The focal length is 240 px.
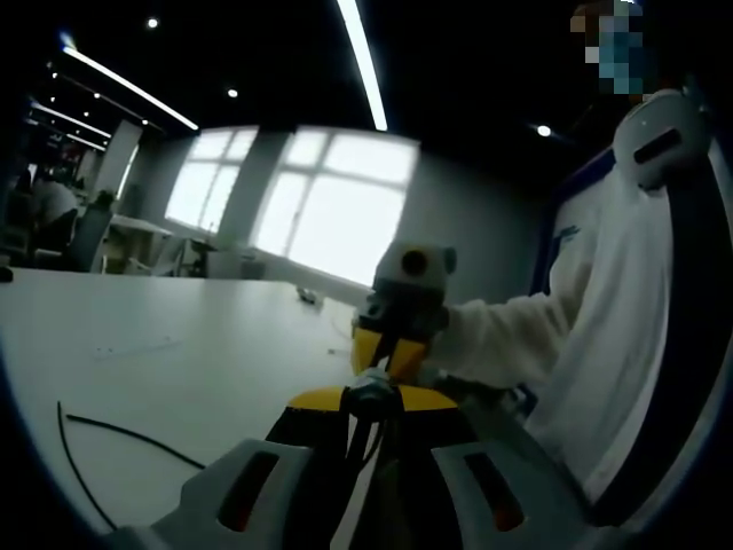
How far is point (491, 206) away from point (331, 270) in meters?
1.884

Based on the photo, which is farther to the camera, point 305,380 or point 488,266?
point 488,266

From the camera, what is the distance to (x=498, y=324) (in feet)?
1.028

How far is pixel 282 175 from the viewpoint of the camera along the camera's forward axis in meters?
2.724

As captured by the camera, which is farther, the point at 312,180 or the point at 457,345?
the point at 312,180

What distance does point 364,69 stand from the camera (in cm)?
134.1

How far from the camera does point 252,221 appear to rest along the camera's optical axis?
2.702 meters

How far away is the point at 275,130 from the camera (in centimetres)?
268.7

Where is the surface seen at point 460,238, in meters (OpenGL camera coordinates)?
(0.932, 0.390, -2.350)

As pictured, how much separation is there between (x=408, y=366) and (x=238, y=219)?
3.195 m

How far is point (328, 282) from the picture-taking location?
8.557ft

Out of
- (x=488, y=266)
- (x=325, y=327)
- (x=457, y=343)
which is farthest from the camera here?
(x=488, y=266)

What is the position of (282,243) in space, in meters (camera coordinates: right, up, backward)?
(-1.033, 0.395, -2.717)

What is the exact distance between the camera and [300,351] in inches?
31.59

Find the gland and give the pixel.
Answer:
[373,392]

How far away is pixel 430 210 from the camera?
240.8cm

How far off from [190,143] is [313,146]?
2.630m

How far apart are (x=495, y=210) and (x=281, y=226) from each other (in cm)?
244.3
